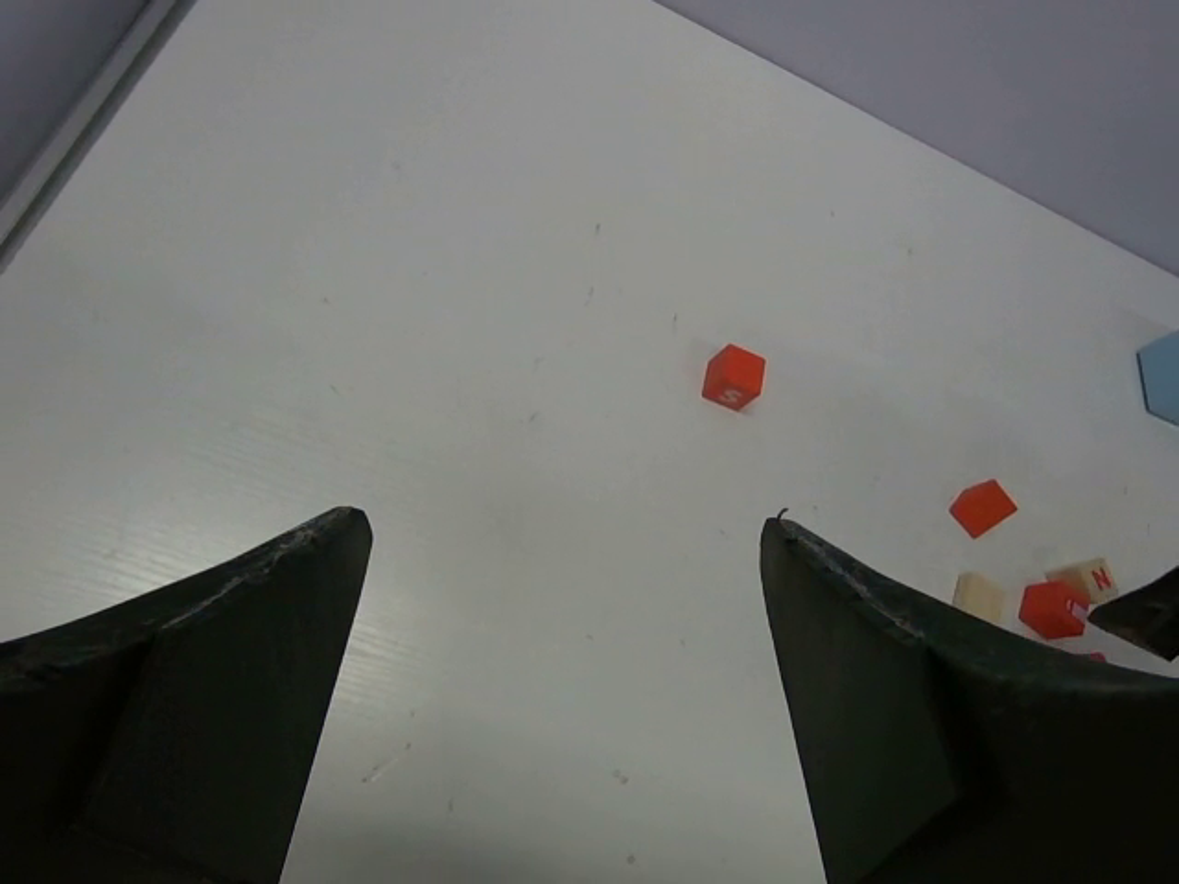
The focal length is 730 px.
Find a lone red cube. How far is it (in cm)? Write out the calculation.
Position in the image: (734, 376)
Edge pixels: (723, 406), (745, 351)
Span in pixels = sqrt((745 - 723)**2 + (406 - 351)**2) = 59 px
Real span ~ 3.9 cm
Distance from the camera = focal length * real span / span in pixels = 730 * 3.9 / 59 = 48.3 cm
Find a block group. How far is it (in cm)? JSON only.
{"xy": [1054, 608], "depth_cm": 50.9}
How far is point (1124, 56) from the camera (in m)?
0.588
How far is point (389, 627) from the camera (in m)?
0.377
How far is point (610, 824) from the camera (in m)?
0.382
